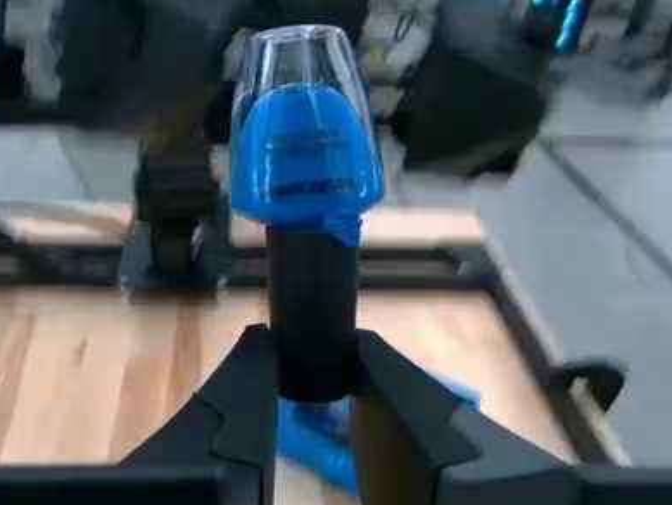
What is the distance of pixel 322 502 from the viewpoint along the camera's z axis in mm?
437

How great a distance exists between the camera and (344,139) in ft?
0.275

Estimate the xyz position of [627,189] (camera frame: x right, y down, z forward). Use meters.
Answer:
(1.391, -0.304, 2.894)

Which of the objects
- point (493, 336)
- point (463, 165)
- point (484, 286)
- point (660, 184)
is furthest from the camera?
point (660, 184)

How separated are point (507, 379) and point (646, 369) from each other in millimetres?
1575

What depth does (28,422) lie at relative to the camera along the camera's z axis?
451 mm

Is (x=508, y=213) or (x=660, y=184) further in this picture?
(x=660, y=184)

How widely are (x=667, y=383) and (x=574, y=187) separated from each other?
1.230 meters

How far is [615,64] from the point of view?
447.4cm

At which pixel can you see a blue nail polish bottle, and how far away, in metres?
(301, 125), 0.082 metres

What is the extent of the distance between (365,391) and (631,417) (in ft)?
6.215

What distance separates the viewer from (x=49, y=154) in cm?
239.9

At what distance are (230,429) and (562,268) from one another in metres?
2.398

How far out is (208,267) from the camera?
23.96 inches

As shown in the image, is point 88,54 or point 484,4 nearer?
point 88,54

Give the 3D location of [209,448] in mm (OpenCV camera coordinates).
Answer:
(-14, 22, 60)

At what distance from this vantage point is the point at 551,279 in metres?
2.235

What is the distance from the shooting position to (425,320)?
625mm
